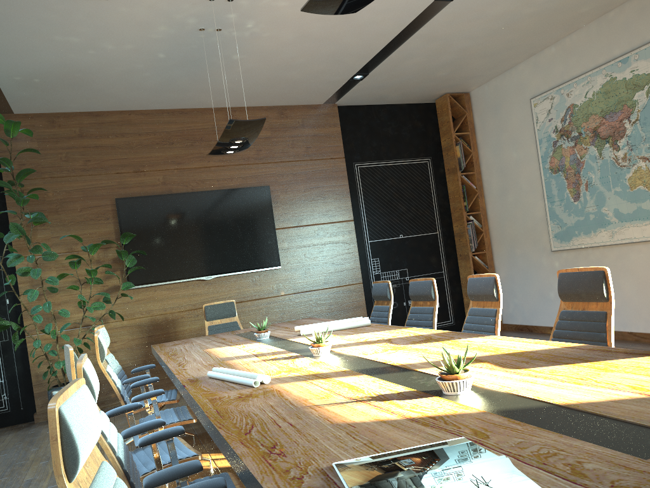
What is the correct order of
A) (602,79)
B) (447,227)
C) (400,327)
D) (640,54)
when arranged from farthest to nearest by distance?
(447,227) → (602,79) → (640,54) → (400,327)

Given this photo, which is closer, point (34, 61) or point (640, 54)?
point (34, 61)

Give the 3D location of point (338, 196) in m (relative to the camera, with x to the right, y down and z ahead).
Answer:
(0.19, -1.07, 8.25)

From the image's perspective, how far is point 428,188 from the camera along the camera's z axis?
891 centimetres

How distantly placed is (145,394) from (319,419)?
2084 millimetres

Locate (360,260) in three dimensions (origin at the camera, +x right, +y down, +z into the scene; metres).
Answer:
(0.53, -0.15, 8.44)

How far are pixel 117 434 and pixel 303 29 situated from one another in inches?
175

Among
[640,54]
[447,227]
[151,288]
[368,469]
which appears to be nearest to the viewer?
[368,469]

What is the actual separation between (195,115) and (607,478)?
7224 millimetres

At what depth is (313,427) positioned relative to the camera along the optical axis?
76.7 inches

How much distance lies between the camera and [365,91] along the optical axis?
7897mm

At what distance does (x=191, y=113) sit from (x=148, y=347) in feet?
10.3

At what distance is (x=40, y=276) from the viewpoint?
5986mm

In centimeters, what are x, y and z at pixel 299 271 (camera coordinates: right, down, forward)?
(-36, 2, 798)

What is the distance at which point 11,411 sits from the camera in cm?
673

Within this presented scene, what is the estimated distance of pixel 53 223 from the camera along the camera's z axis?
6898 mm

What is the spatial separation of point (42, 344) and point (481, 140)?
6.74 metres

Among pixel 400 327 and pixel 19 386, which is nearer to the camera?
pixel 400 327

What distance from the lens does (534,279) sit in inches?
312

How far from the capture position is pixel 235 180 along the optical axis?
772 cm

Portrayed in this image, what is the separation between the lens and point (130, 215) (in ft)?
23.4

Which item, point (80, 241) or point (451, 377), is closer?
point (451, 377)

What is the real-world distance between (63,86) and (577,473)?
21.3 ft
